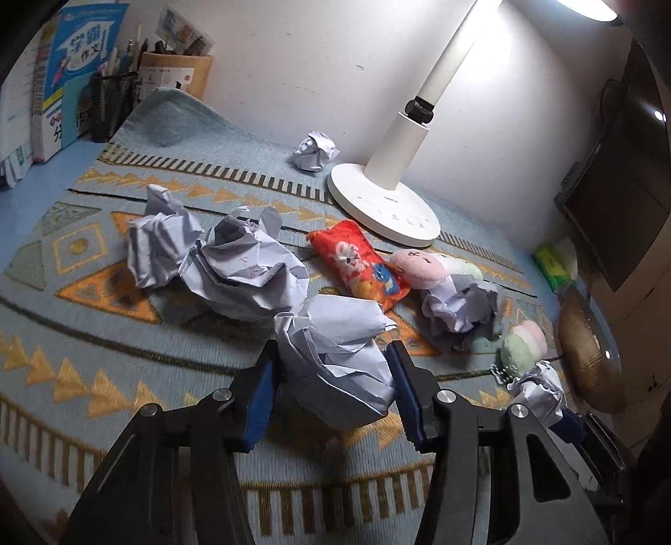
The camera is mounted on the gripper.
Who is nearer to the camera, point (192,149) or point (252,400)?
=> It's point (252,400).
what is distance of point (469,250) to the camera
A rough figure will do.
=> Maybe 34 cm.
Looking at this photo, what's the depth of point (254,82)? A rough figure will do.
=> 25 cm.
From where this photo was taken, how far away is point (349,140)? A rough figure will do.
=> 33 cm, roughly.
Estimate the distance between the camera and point (431,275). A rough figure will do.
=> That's 19 cm.
